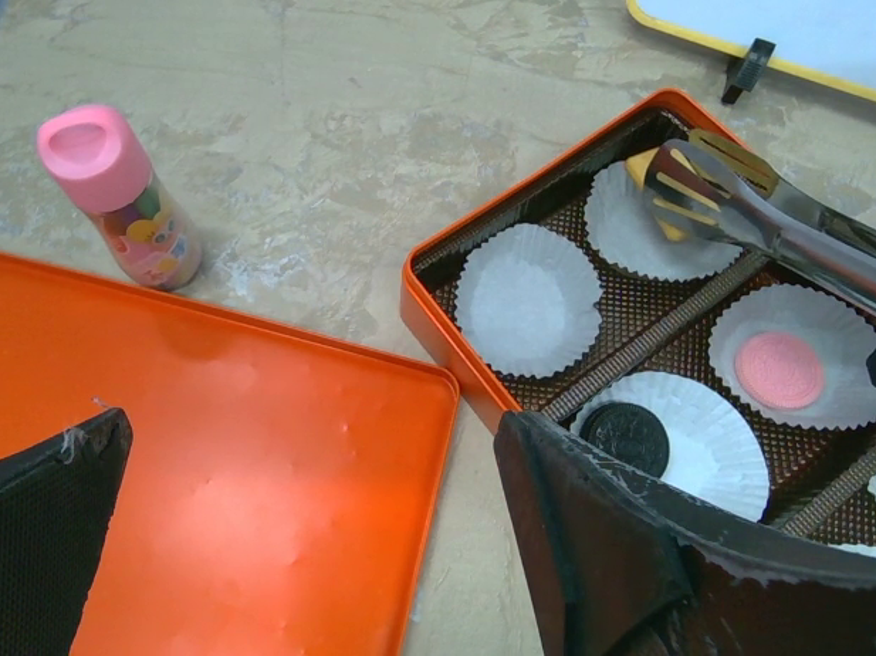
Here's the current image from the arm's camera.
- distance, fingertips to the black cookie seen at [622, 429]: 0.22 m
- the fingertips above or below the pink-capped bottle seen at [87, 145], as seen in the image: below
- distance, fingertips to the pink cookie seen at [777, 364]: 0.30 m
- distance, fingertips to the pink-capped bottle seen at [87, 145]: 0.19 m
